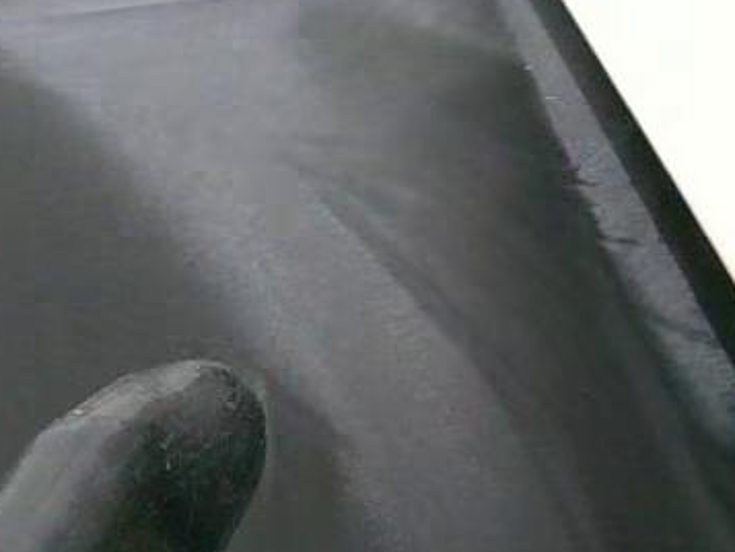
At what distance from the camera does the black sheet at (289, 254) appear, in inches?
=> 9 in.
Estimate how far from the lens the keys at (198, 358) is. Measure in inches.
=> No keys in view.
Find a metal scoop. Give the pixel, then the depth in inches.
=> Metal scoop not visible.
